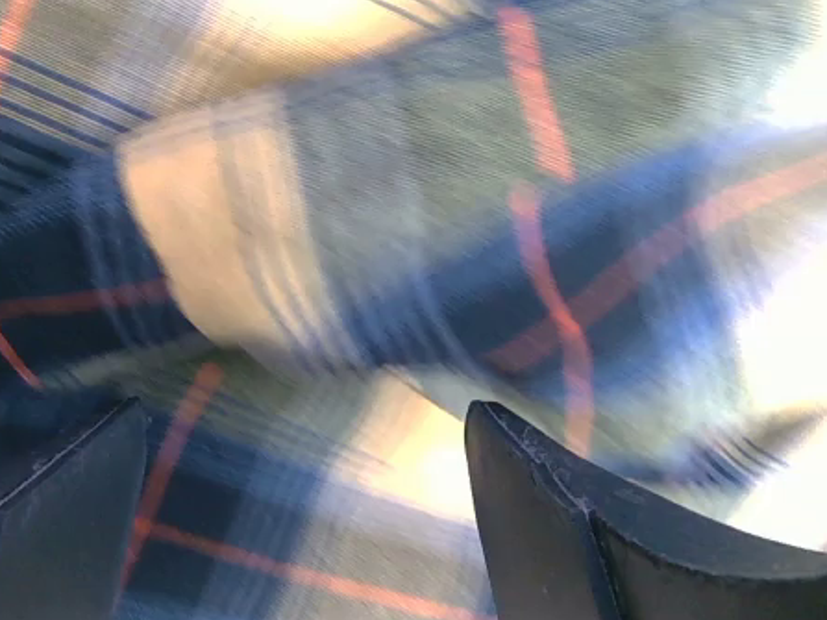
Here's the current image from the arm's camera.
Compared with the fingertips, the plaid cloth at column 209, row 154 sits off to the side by 16 millimeters left.
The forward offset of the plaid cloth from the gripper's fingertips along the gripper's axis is 25 millimeters.
